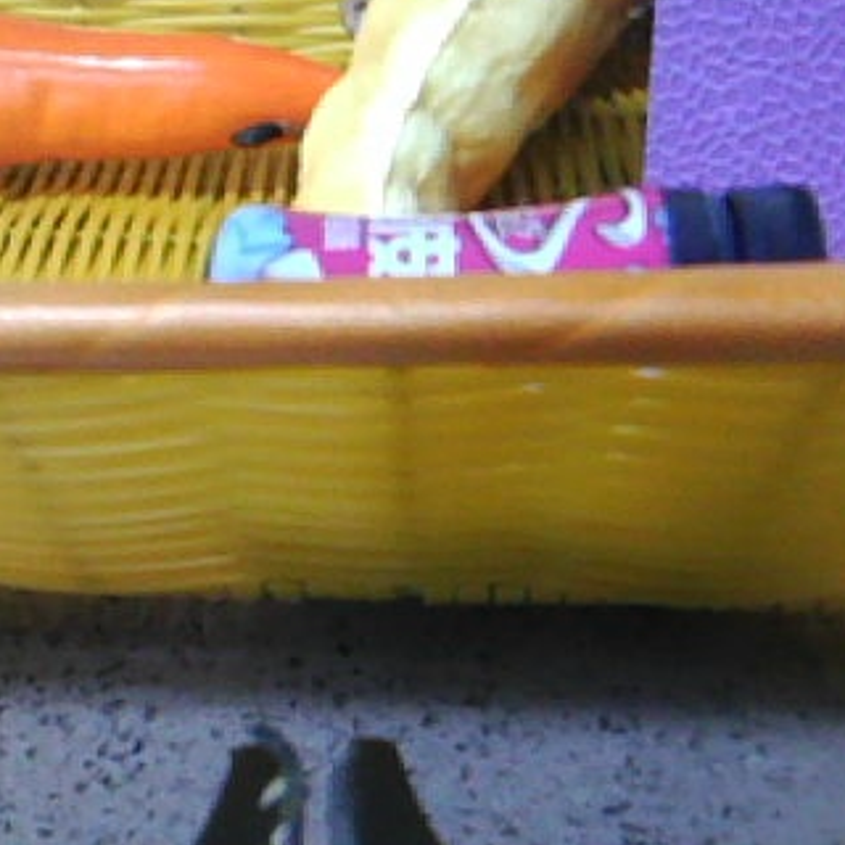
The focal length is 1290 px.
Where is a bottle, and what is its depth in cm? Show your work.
Location: (645, 225)
Edges: (216, 248), (820, 218)
Span in pixels = √((820 - 216)² + (248 - 218)²) = 605 px
True span ≈ 7.8 cm
Depth = focal length · true span / span in pixels = 1290 · 7.8 / 605 = 16.6 cm
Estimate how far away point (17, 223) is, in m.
0.294
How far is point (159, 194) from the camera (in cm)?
30.6
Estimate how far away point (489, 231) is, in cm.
17.3
